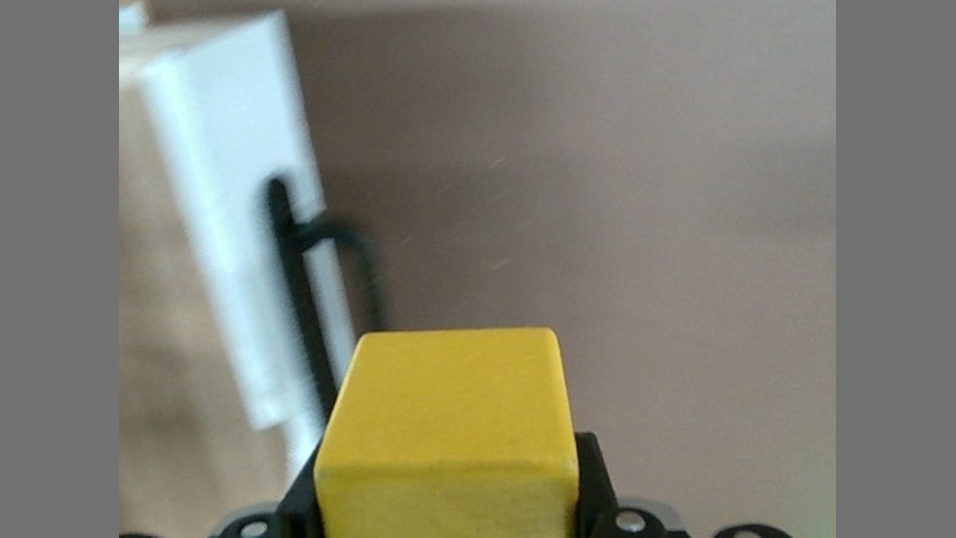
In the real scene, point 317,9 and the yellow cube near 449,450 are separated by 31 centimeters, point to point.
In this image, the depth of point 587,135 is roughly 37 centimeters.
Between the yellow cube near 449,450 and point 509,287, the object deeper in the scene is point 509,287.
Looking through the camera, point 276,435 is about 29 centimeters away.
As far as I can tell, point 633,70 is 35 centimeters from the camera.
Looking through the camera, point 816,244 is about 39 centimeters away.
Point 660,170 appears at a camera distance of 38 centimeters.
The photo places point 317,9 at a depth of 36 centimeters.
